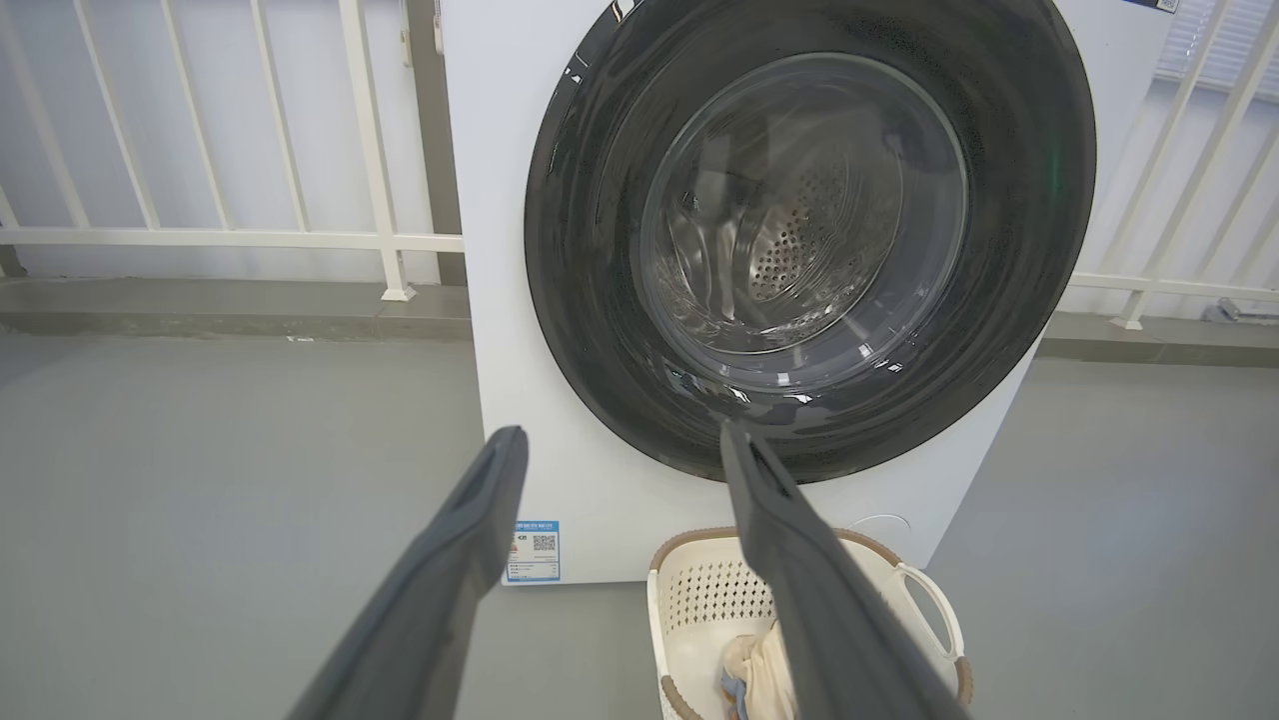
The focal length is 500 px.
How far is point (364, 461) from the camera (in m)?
0.79
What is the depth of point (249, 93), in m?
0.99
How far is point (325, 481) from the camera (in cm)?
73.9
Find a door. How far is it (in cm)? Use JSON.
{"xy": [601, 329], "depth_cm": 42.5}
